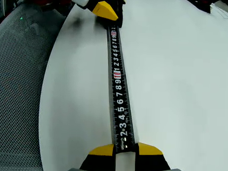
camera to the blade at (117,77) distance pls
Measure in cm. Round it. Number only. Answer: 15
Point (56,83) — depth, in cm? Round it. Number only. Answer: 18
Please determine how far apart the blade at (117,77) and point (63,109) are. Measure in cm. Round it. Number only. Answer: 10
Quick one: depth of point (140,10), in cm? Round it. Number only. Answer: 23
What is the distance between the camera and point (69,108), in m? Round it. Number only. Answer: 0.15
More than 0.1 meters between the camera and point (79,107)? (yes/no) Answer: Yes.
